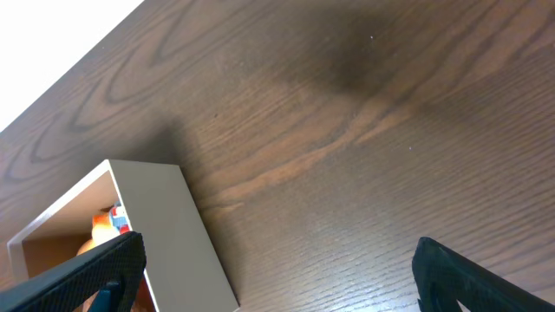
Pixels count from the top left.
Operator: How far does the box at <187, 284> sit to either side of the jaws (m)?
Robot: 0.083 m to the left
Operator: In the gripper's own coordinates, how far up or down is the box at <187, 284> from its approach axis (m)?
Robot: 0.149 m down
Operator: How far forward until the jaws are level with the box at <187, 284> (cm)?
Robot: 11.6 cm
